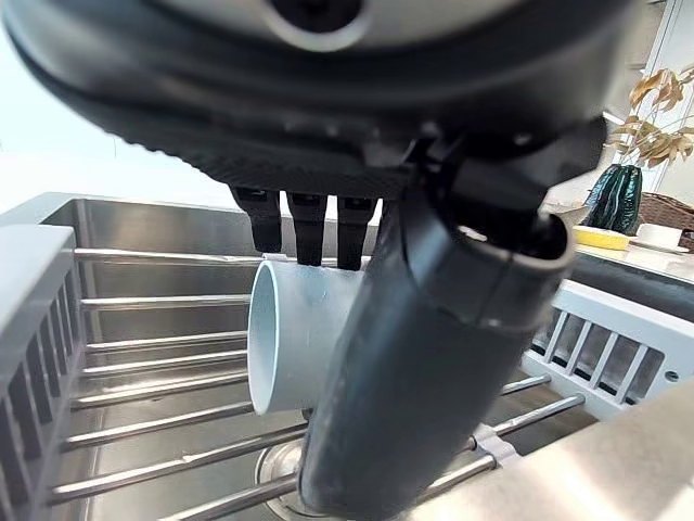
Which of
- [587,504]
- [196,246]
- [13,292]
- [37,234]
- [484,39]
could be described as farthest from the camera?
[196,246]

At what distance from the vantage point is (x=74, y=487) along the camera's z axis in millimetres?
124

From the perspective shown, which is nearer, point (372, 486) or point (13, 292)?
point (372, 486)

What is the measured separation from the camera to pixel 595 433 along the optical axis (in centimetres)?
13.0

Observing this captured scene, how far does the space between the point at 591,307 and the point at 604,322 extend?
0.050 feet

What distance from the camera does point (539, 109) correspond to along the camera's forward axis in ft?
0.154

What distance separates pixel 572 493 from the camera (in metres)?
0.103

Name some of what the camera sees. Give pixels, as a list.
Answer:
- pale grey cup (298, 337)

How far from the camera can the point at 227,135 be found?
5.5 cm

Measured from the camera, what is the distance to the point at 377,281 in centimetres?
6.4

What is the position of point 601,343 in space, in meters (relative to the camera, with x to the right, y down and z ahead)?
(0.196, 0.058, 0.269)

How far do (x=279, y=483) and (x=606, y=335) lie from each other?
27.1cm

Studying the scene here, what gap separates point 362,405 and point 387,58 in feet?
0.204

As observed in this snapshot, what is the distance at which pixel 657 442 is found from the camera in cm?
12.7

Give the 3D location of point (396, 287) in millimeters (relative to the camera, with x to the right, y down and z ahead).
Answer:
(6, 3, 60)

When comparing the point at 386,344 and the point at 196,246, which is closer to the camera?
the point at 386,344

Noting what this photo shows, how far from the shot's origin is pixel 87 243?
306mm

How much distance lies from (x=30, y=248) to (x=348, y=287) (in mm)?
149
